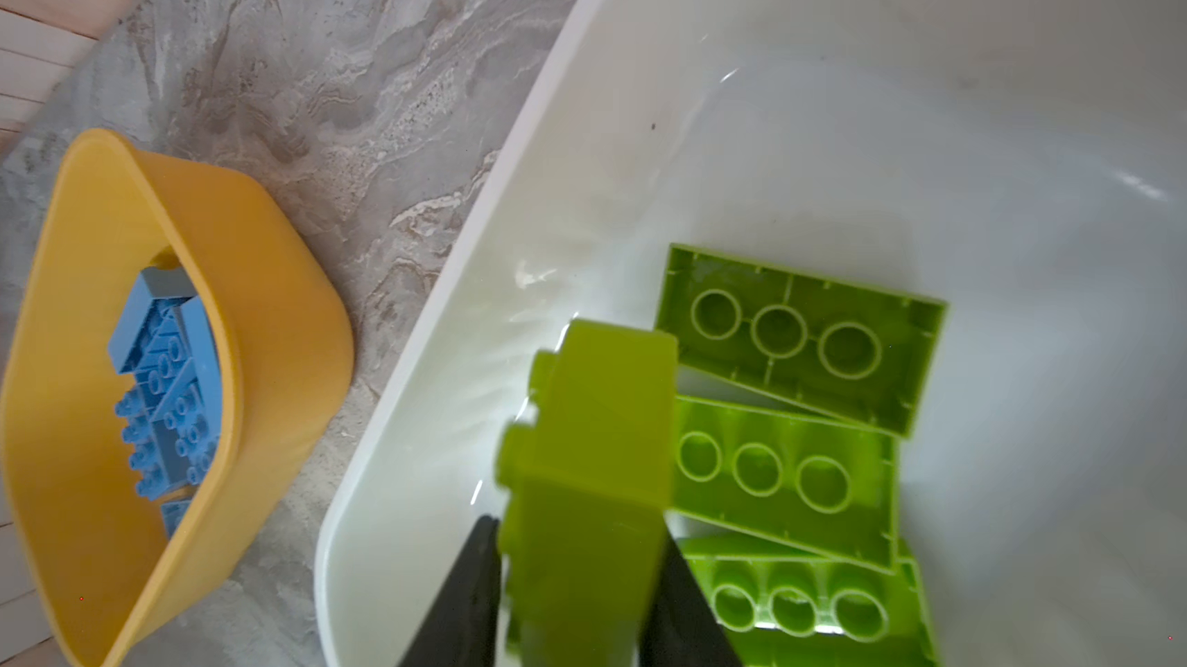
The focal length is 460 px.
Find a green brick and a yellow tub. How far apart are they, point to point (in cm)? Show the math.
Green brick: at (828, 344), depth ≈ 11.5 cm
Yellow tub: at (112, 223), depth ≈ 24.0 cm
Offset in the image plane ≈ 30.0 cm
Depth offset = 24.0 - 11.5 = 12.5 cm
Distance = √(offset in the image plane² + depth offset²) = √(30.0² + 12.5²) = 32.5 cm
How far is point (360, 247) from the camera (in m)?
0.221
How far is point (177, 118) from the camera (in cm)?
28.7
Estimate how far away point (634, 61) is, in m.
0.112
